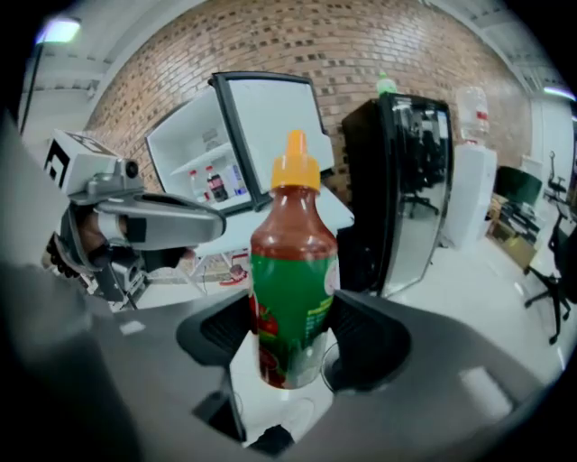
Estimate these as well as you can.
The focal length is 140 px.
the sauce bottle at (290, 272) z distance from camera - 6 centimeters
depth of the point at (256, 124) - 36 centimeters
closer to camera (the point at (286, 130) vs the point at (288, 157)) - the point at (288, 157)
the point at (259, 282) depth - 7 centimeters
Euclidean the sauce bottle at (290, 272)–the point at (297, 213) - 3 centimeters
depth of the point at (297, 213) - 7 centimeters
